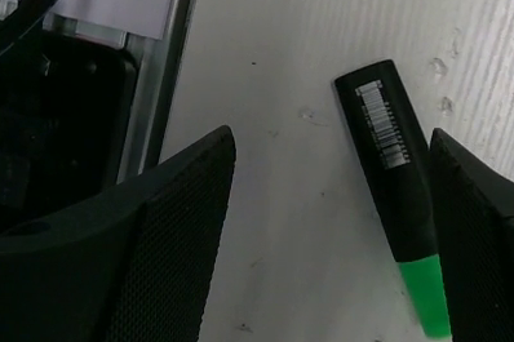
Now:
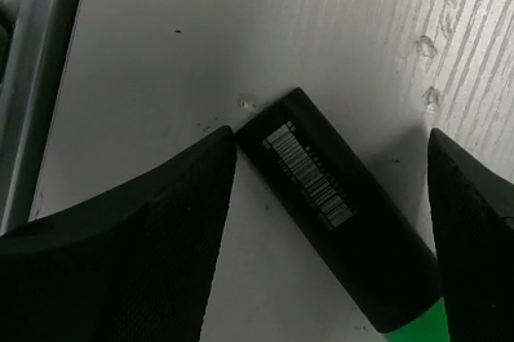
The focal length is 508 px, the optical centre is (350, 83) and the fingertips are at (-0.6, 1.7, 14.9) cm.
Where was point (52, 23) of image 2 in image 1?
[167, 62]
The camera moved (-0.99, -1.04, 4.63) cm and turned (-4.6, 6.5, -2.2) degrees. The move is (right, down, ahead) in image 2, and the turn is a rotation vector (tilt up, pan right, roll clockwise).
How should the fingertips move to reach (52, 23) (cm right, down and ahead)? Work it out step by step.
In image 1: (167, 62)
Lens distortion: small
Without the rotation = (167, 62) rotated by (4.6, -6.5, 2.2) degrees = (99, 10)
Disparity in x = 99 - 52 = 47 px
Pixels from centre = 99 - 350 = -251 px
Depth = (focal length * move right - pixels from centre * move ahead) / disparity = (508 * (-0.99) - (-251) * 4.63) / 47 = (-502.92 - (-1162.13)) / 47 = 659.21 / 47 = 14.0 cm
Right of the camera = (x - centre x) * depth / focal length = (52 - 350) * 14.0 / 508 = -8.2 cm
Down from the camera = (y - centre y) * depth / focal length = (23 - 83) * 14.0 / 508 = -1.7 cm
From the fingertips = (right, down, depth) - fingertips = (-8.2, -1.7, 14.0) - (-0.6, 1.7, 14.9) = (-7.6, -3.4, -0.9) cm
Would closing now pinch that exact spot? no
